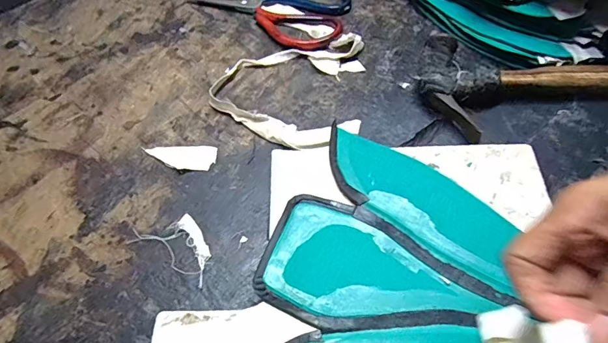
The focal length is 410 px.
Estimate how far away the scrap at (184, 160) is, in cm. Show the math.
Endpoints: (142, 149), (217, 149)
Physical span ≈ 7.0 cm
Apparent span = 217 − 142 = 75 px
Depth = focal length × physical span / apparent span = 410 × 7.0 / 75 = 38.3 cm
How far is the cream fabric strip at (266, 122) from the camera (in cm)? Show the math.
Endpoints: (210, 105), (364, 69)
Physical span ≈ 16.0 cm
Apparent span = √((364 − 210)² + (105 − 69)²) = 158 px
Depth = focal length × physical span / apparent span = 410 × 16.0 / 158 = 41.5 cm
